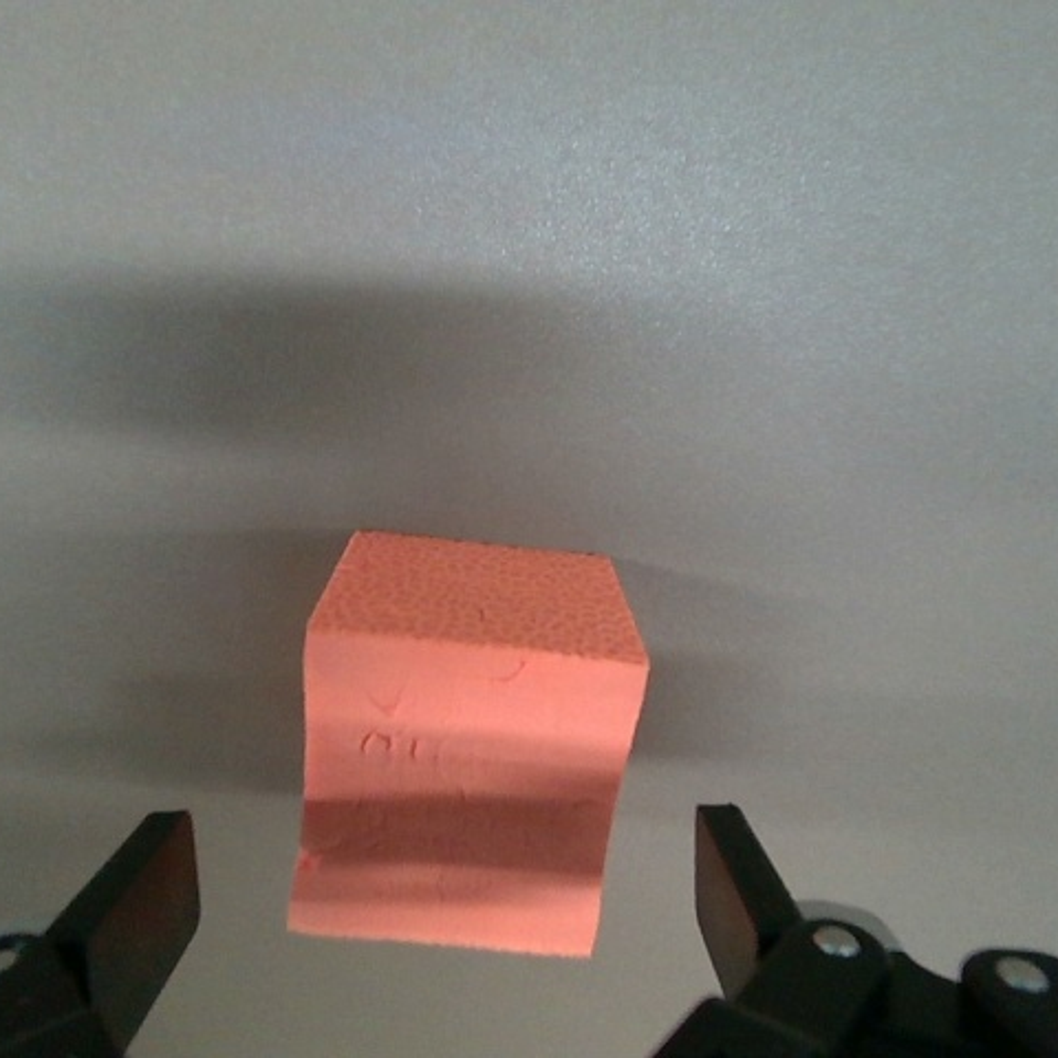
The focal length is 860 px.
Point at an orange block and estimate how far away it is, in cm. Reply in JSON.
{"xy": [479, 671], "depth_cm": 14.4}
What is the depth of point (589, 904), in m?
0.156
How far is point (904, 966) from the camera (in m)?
0.110
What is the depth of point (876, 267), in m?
0.170
